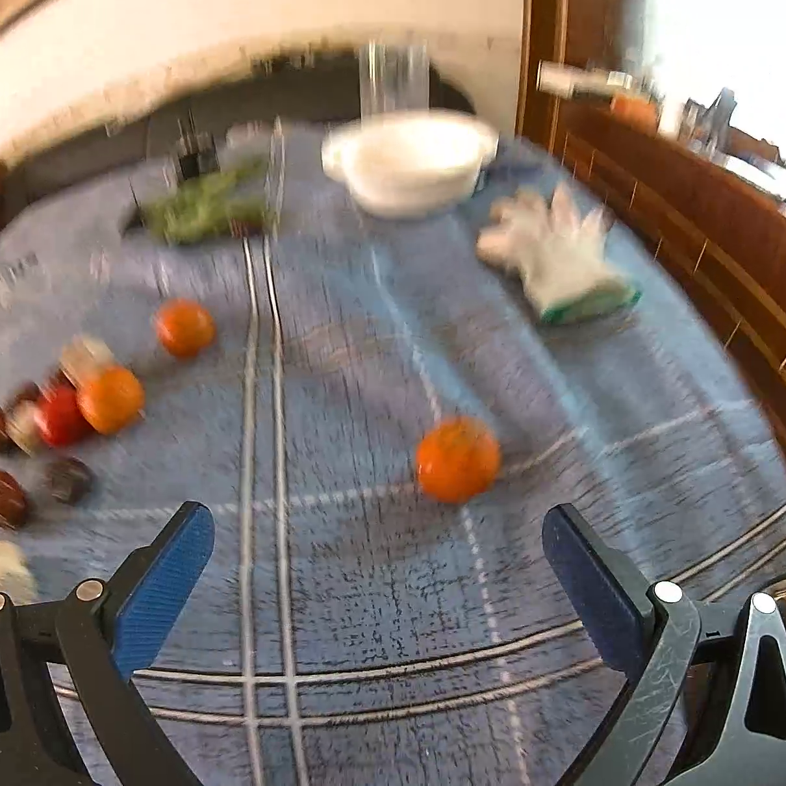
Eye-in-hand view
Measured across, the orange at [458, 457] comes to 3.1 cm.
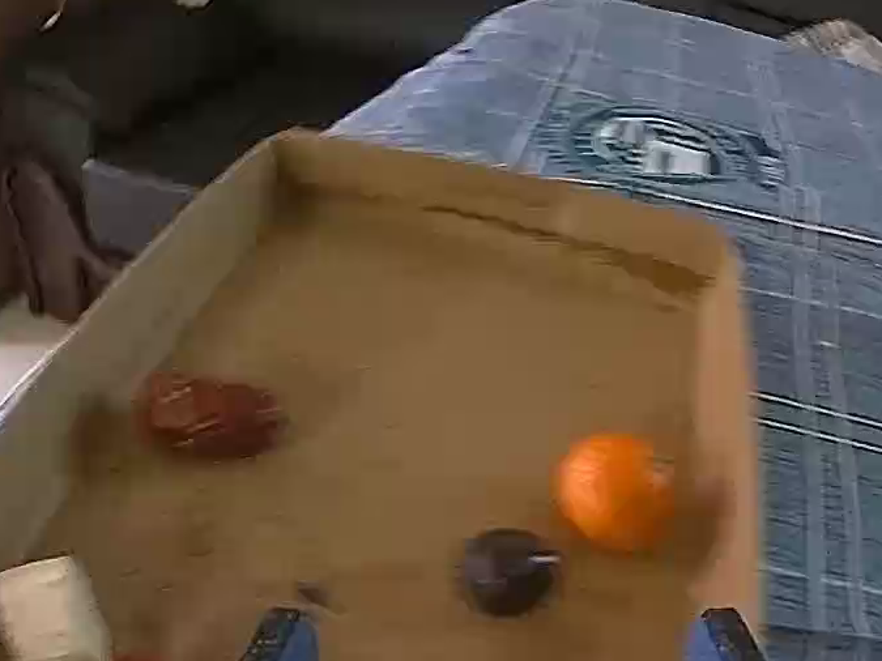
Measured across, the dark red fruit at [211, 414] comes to 2.5 cm.
